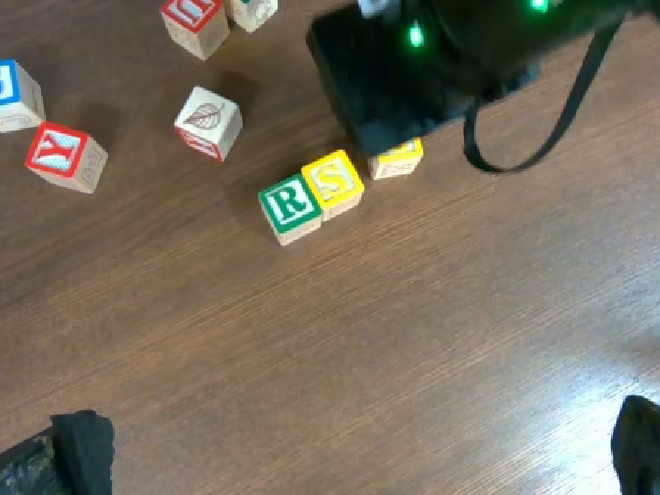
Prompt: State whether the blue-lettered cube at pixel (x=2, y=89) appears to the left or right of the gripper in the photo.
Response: left

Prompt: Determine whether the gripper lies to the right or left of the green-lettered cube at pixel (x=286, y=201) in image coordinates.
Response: right

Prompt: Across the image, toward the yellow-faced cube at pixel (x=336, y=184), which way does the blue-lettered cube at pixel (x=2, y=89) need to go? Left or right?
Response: right

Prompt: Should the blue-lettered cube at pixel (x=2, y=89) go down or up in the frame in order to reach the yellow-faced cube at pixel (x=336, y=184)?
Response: down

